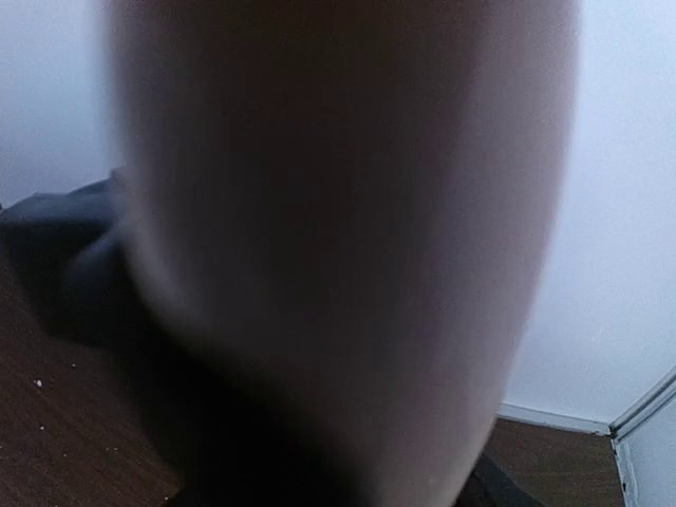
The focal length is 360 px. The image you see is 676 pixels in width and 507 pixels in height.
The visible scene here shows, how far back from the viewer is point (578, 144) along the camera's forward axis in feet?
0.835

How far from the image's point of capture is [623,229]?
27.9cm

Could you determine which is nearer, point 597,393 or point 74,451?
point 74,451

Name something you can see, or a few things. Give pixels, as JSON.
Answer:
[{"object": "blurred handle", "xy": [348, 243]}]

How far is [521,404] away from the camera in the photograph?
42.1 cm

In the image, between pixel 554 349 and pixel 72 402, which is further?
pixel 554 349

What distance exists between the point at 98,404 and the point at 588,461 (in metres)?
0.612

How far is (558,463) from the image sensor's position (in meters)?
0.352

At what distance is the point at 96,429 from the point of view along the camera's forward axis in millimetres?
261

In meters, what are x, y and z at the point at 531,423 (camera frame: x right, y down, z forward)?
(0.256, 0.234, 0.403)

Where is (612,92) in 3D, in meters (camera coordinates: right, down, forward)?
(0.228, -0.135, 0.224)

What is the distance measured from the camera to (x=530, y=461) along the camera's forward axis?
1.156ft

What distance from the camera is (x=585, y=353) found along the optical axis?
36.0cm

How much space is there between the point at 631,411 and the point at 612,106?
46.8 centimetres

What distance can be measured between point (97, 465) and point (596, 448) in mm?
620

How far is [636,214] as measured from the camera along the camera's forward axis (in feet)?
0.879

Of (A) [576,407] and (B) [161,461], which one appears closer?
(B) [161,461]

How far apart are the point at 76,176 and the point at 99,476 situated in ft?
1.215
